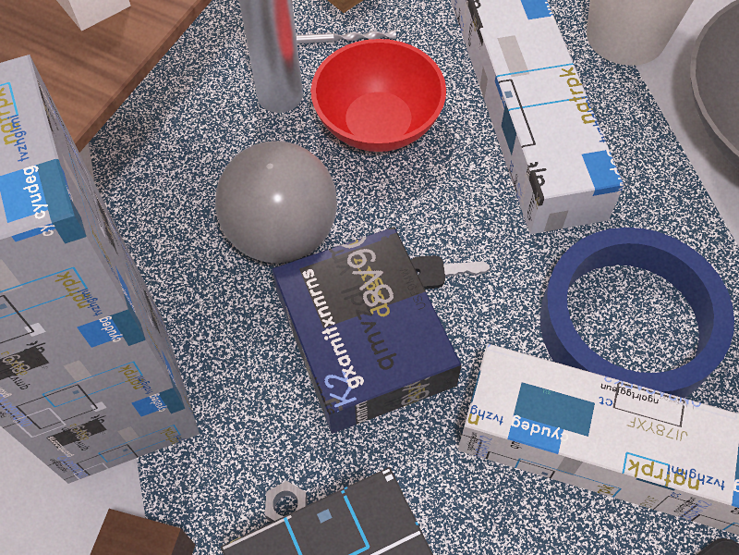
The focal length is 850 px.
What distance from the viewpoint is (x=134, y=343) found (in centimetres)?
33.8

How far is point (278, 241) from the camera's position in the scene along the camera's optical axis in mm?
447

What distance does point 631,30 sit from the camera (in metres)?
0.53

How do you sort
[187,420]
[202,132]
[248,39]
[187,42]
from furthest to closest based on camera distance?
1. [187,42]
2. [202,132]
3. [248,39]
4. [187,420]

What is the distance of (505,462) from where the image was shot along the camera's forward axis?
1.403ft

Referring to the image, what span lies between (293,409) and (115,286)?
0.555 feet

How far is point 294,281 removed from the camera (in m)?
0.45

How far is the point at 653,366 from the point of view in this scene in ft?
1.50

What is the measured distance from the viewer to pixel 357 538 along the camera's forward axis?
0.30 m

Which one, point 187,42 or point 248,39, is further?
point 187,42

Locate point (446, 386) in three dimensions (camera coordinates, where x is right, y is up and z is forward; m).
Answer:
(0.040, -0.057, 0.446)

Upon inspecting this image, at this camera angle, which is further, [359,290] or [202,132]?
[202,132]

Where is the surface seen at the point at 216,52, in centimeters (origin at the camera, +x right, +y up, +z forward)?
(-10.2, 15.0, 56.9)

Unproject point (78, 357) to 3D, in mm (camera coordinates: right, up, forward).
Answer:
(-113, -31, 331)

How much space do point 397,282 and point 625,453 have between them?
0.14 meters

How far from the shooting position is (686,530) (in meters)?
0.42

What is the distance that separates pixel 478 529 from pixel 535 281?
0.14 metres

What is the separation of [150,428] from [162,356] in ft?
0.16

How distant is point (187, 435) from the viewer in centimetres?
43.6

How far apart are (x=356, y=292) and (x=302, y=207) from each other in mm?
52

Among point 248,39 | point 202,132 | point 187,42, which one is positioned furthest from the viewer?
point 187,42

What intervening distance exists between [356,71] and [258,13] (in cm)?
8.9
